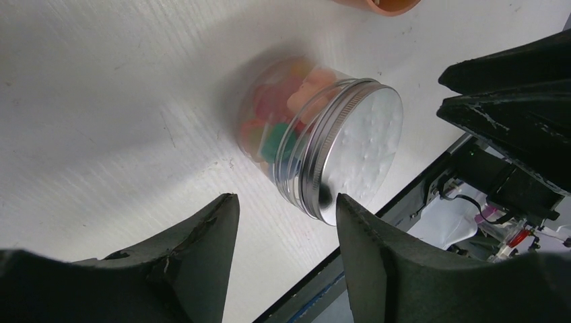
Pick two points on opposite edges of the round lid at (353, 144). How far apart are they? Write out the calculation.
Real span: about 7.2 cm
Endpoints: (321, 219), (380, 83)
Span in pixels = sqrt((380 - 321)^2 + (219 - 83)^2) = 148 px
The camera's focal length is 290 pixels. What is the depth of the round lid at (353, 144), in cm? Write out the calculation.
Depth = focal length * real span / span in pixels = 290 * 7.2 / 148 = 14.1 cm
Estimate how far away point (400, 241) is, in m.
0.085
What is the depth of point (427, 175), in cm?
44.7
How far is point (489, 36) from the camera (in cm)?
33.4
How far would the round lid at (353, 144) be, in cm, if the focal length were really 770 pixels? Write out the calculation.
Depth = focal length * real span / span in pixels = 770 * 7.2 / 148 = 37.5 cm
